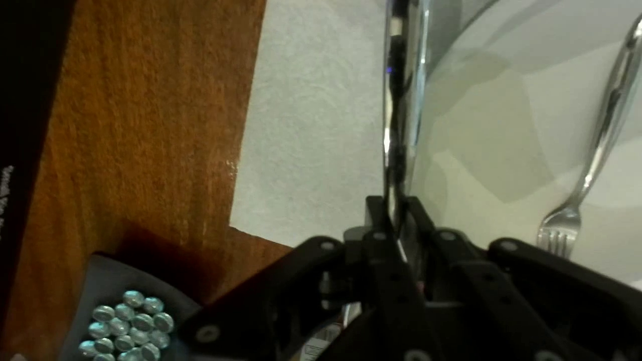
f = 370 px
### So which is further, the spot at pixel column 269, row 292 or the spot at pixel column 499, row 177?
Looks like the spot at pixel column 499, row 177.

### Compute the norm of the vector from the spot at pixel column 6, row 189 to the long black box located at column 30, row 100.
Roughly 7.4 cm.

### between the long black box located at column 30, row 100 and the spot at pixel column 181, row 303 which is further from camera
That would be the spot at pixel column 181, row 303.

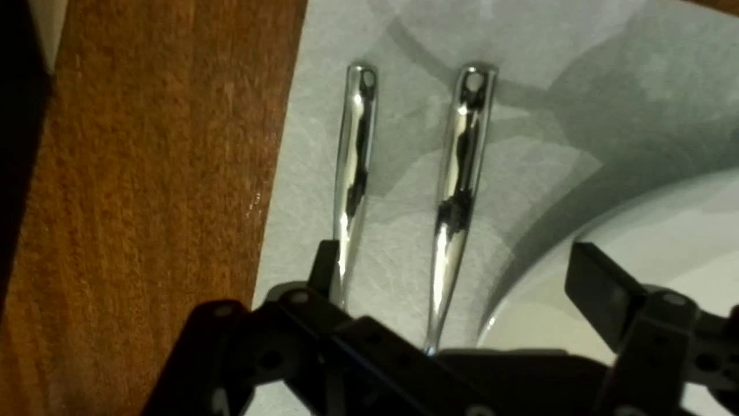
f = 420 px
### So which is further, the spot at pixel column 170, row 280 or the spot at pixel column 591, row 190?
Looks like the spot at pixel column 170, row 280.

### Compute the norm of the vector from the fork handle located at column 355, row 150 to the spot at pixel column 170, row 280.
Roughly 12.6 cm.

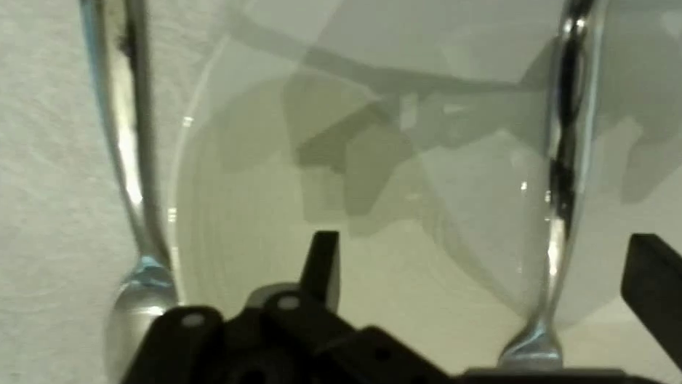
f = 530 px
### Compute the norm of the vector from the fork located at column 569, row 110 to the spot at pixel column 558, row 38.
Roughly 2.3 cm.

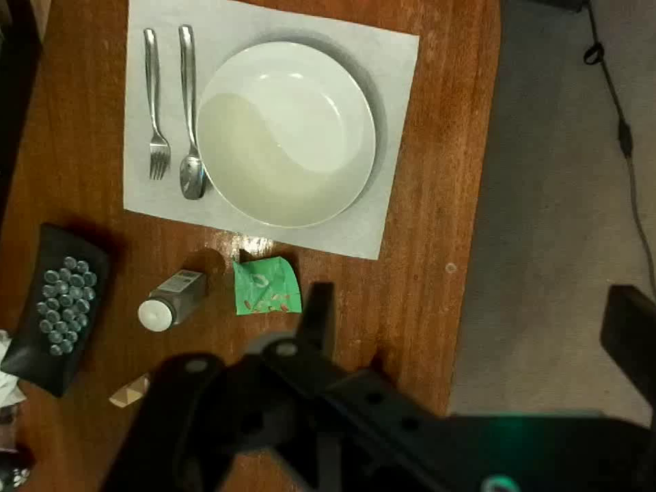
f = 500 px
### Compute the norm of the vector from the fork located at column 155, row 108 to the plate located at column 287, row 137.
Roughly 17.3 cm.

